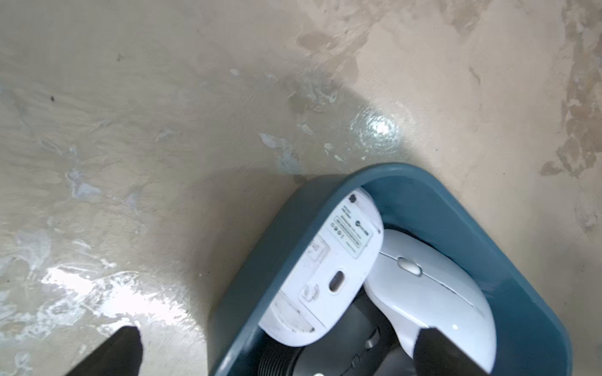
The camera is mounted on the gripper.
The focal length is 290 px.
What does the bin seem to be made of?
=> The bin seems to be made of plastic.
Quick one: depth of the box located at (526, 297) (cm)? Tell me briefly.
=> The estimated depth of the box located at (526, 297) from the camera is 19.2 cm.
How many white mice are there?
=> Two white mice.
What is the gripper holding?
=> The gripper doesn't appear to be holding anything.
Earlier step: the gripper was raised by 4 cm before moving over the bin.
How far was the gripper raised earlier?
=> The gripper was raised by 4 cm.
